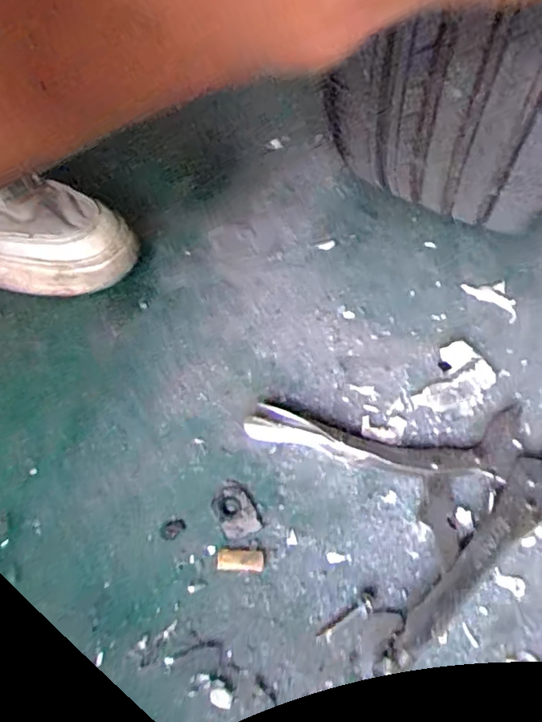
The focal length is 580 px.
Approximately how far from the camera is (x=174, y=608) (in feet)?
1.021

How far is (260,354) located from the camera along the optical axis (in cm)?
43.5

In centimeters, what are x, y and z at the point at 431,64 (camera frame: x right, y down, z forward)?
(8.8, -16.3, 31.6)

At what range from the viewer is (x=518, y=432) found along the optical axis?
15.68 inches

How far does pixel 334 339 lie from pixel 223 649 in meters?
0.240

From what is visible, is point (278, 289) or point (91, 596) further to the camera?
point (278, 289)

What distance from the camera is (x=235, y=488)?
0.357 m

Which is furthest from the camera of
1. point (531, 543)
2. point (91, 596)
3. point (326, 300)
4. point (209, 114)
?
point (209, 114)

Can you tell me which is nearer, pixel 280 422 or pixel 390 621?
pixel 390 621

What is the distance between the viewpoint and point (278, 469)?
371mm

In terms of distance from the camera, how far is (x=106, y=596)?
0.314 m

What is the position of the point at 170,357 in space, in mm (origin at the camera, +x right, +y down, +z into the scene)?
(-74, -3, 428)

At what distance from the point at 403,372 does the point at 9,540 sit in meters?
0.287

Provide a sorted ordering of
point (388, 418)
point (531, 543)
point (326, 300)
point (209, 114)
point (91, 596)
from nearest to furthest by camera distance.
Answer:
point (91, 596) → point (531, 543) → point (388, 418) → point (326, 300) → point (209, 114)

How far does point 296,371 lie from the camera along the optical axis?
428 mm

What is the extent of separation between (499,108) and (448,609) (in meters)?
0.274

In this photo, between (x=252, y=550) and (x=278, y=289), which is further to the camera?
(x=278, y=289)

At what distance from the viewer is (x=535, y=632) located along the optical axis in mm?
316

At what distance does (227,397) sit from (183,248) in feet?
0.552

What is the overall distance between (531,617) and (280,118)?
0.547 metres

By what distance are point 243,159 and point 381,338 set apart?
27.3cm

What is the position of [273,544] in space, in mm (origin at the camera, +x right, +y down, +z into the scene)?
(1, 107, 336)

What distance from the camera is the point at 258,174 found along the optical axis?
1.978 ft
